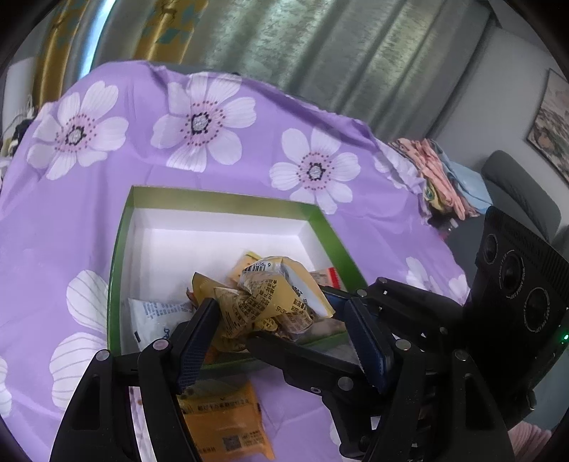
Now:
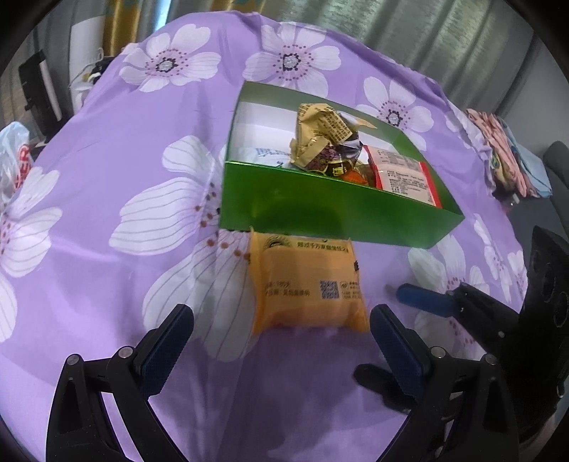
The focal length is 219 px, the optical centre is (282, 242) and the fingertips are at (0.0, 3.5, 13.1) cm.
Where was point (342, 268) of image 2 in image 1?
[242, 420]
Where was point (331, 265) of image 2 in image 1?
[231, 421]
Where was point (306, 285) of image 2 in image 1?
[211, 443]
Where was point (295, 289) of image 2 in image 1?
[203, 447]
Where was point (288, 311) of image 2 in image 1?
out of view
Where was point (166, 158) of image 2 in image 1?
[69, 303]
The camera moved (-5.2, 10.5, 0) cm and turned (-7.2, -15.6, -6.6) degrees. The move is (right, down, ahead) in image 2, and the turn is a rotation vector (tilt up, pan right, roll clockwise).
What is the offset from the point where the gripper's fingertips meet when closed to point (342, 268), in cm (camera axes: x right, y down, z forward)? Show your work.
Match in image 1: (242, 420)
Lens distortion: too large to triangulate
Depth ~ 15.2 cm
Right of the camera = (x - centre x) * depth / focal length = (342 - 282) * 15.2 / 219 = 4.2 cm
Down from the camera = (y - centre y) * depth / focal length = (268 - 242) * 15.2 / 219 = 1.8 cm
Offset = (right, down, depth) - fingertips = (4.2, 1.8, 15.2) - (0.0, 3.5, 13.1) = (4.2, -1.7, 2.1) cm
Between the fingers? no
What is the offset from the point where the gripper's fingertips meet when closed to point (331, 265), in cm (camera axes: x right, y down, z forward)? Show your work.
Match in image 1: (231, 421)
Lens distortion: too large to triangulate
Depth ~ 15.1 cm
Right of the camera = (x - centre x) * depth / focal length = (331 - 282) * 15.1 / 219 = 3.4 cm
Down from the camera = (y - centre y) * depth / focal length = (265 - 242) * 15.1 / 219 = 1.6 cm
Offset = (right, down, depth) - fingertips = (3.4, 1.6, 15.1) - (0.0, 3.5, 13.1) = (3.4, -1.9, 2.0) cm
Between the fingers? no
